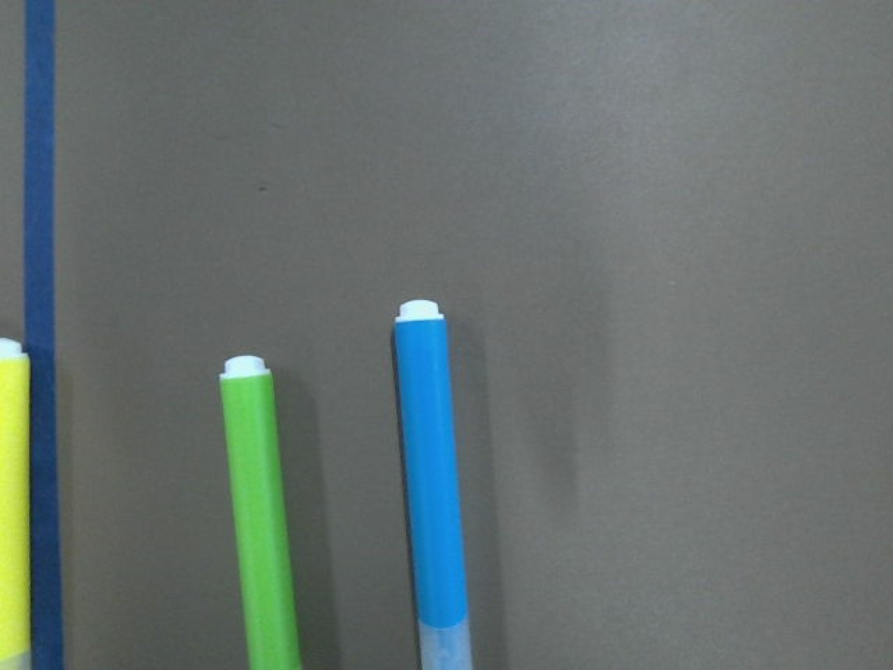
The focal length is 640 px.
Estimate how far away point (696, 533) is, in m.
0.209
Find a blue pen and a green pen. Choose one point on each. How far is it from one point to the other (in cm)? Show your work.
Blue pen: pixel (420, 331), depth ≈ 19.6 cm
Green pen: pixel (246, 380), depth ≈ 20.1 cm
Difference across the image ≈ 5.7 cm
Depth difference = 20.1 − 19.6 = 0.5 cm
Distance = √(difference across the image² + depth difference²) = √(5.7² + 0.5²) = 5.7 cm
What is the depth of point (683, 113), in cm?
21.2
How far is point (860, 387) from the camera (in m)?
0.208
